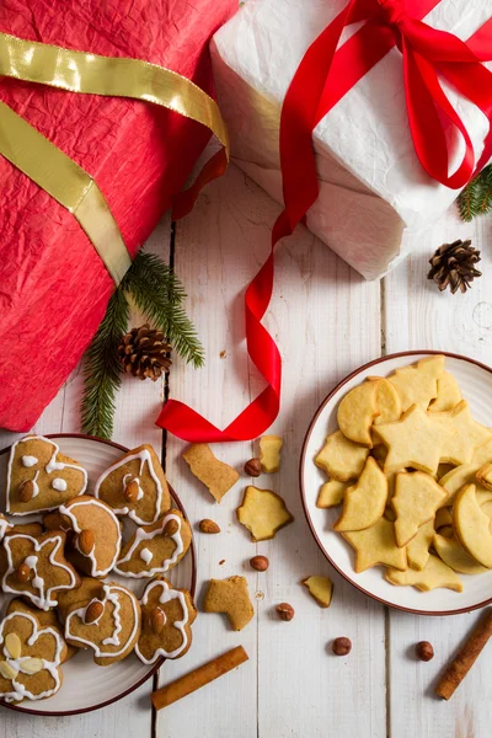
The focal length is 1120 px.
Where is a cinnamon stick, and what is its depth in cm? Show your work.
Pixel: (198, 678)
Edge pixels: (153, 704), (245, 651)
Size in pixels = sqrt((245 - 153)**2 + (704 - 651)**2) = 106 px
True size ~ 8.6 cm
Depth = focal length * true size / size in pixels = 1120 * 8.6 / 106 = 90.9 cm
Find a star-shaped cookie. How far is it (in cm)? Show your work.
Pixel: (413, 440)
Edge pixels: (388, 450), (452, 428)
Size in pixels = sqrt((452 - 388)**2 + (450 - 428)**2) = 68 px
True size ~ 5.4 cm
Depth = focal length * true size / size in pixels = 1120 * 5.4 / 68 = 88.9 cm
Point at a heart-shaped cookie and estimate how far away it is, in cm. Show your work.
Pixel: (41, 476)
Edge pixels: (6, 486), (81, 466)
Size in pixels = sqrt((81 - 6)**2 + (486 - 466)**2) = 78 px
True size ~ 6.1 cm
Depth = focal length * true size / size in pixels = 1120 * 6.1 / 78 = 87.6 cm
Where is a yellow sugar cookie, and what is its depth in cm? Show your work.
Pixel: (364, 499)
Edge pixels: (349, 529), (379, 468)
Size in pixels = sqrt((379 - 349)**2 + (529 - 468)**2) = 68 px
True size ~ 5.4 cm
Depth = focal length * true size / size in pixels = 1120 * 5.4 / 68 = 88.9 cm
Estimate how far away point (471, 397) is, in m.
0.917
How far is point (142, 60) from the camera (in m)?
0.778
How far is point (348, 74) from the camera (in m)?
0.794
